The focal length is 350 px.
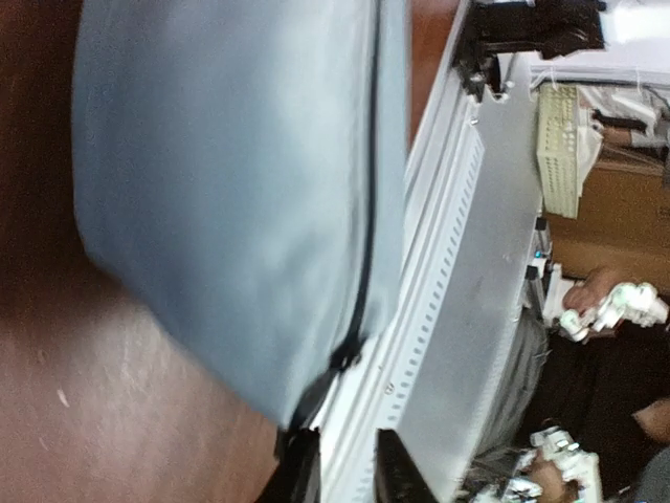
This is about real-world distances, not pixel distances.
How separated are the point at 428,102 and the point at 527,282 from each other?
528 millimetres

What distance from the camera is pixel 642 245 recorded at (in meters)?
1.909

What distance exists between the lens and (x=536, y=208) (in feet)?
2.193

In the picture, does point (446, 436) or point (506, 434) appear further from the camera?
point (506, 434)

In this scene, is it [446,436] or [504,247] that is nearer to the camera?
[446,436]

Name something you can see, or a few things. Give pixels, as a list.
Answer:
- pouch (230, 177)

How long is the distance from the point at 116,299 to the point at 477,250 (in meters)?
0.376

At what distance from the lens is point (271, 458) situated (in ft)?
0.642

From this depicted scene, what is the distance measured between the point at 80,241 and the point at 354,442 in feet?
0.802

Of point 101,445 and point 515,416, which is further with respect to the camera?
point 515,416

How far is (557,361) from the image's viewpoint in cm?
84.1

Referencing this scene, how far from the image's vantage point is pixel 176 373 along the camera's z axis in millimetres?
142

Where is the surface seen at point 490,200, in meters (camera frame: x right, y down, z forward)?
(0.183, -0.077, 0.413)

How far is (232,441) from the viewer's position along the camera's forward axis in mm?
171

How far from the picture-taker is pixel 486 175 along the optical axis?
38.8cm

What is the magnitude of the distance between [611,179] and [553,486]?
8.376ft

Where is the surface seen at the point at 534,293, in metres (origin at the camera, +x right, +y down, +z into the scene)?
(0.428, 0.072, 0.715)

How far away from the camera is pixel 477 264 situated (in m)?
0.406
